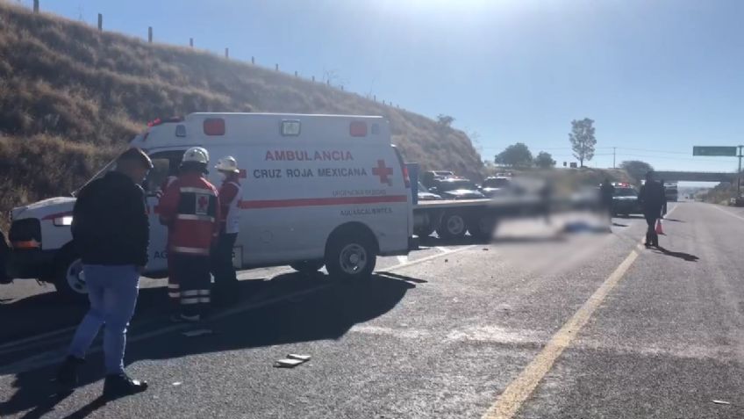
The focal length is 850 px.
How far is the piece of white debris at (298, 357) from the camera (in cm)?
784.0
